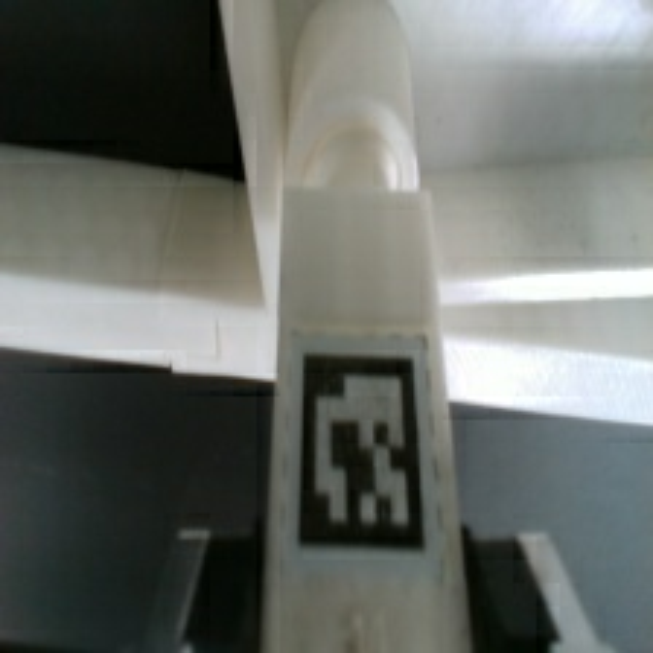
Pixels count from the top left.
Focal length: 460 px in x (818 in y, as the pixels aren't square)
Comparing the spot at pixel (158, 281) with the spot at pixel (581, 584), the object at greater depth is the spot at pixel (581, 584).
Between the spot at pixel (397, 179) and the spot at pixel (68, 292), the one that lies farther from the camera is the spot at pixel (68, 292).
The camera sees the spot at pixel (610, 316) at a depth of 0.138 meters.
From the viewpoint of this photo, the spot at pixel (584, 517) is 0.259 meters away.
